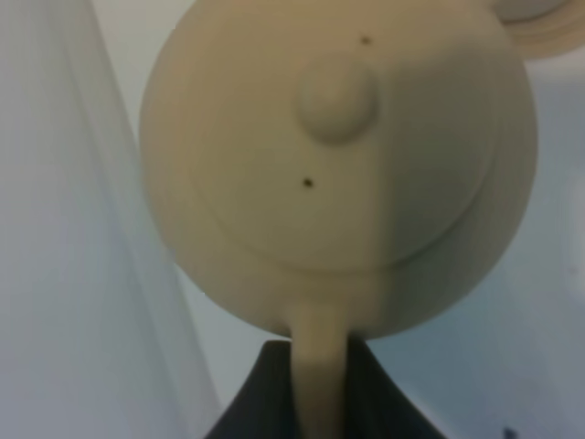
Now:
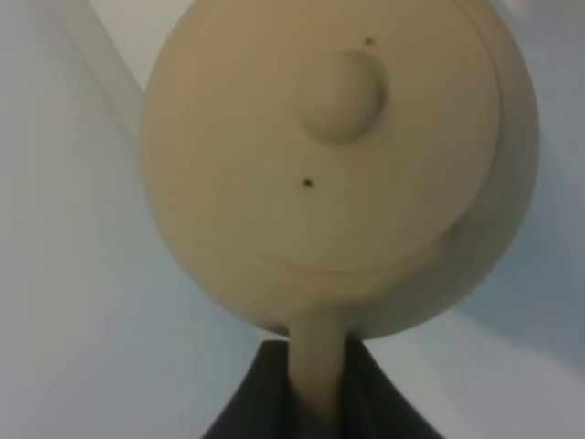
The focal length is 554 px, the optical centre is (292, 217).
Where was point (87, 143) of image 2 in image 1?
[31, 79]
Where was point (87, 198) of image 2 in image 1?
[15, 133]
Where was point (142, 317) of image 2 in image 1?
[38, 268]
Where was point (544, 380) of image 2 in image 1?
[416, 400]
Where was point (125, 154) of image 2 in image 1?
[68, 102]
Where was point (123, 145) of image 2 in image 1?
[68, 93]
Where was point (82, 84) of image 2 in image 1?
[43, 21]
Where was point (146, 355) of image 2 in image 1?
[32, 307]
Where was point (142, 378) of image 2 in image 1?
[20, 329]
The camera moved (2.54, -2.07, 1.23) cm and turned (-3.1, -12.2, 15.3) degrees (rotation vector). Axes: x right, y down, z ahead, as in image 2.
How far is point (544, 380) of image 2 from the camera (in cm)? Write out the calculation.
Match in image 1: (416, 400)
Lens distortion: small
With the camera's turn undone = (416, 400) rotated by (3.1, 12.2, -15.3) degrees = (588, 323)
Shift in y = 323 − 380 = -57 px
Pixels from centre = 323 − 217 = 106 px
Depth = (focal length × move down − pixels from centre × move ahead) / shift = (554 × (-2.07) − 106 × 1.23) / (-57) = (-1146.78 − 130.38) / (-57) = -1277.16 / (-57) = 22.4 cm
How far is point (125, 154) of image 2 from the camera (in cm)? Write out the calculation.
Match in image 1: (68, 102)
Lens distortion: small
With the camera's turn undone = (68, 102) rotated by (3.1, 12.2, -15.3) degrees = (169, 124)
Shift in x = 169 − 125 = 44 px
Pixels from centre = 169 − 292 = -123 px
Depth = (focal length × move right − pixels from centre × move ahead) / shift = (554 × 2.54 − (-123) × 1.23) / 44 = (1407.16 − (-151.29)) / 44 = 1558.45 / 44 = 35.4 cm
